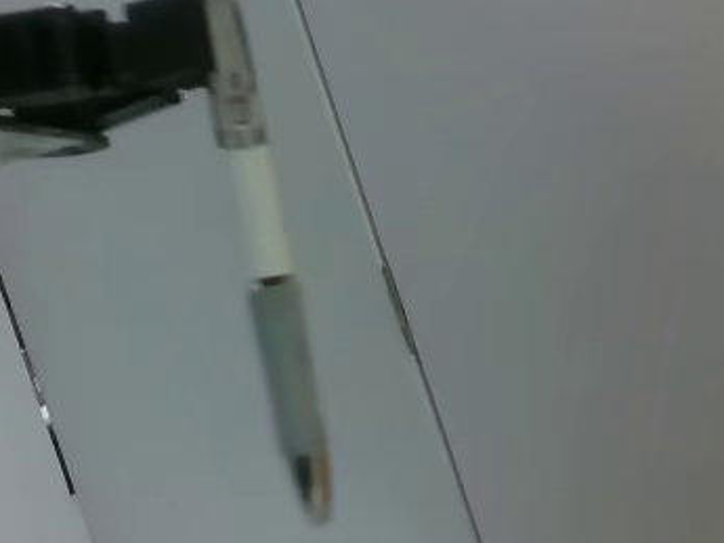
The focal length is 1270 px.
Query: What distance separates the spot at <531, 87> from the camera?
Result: Close to 55.1 cm.
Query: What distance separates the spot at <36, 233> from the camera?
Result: Close to 87.4 cm.
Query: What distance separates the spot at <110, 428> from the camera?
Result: Close to 87.5 cm.
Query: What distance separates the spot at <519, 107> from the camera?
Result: Close to 55.9 cm.
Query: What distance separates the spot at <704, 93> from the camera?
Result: Close to 49.8 cm.
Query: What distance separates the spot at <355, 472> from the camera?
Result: Close to 70.1 cm.
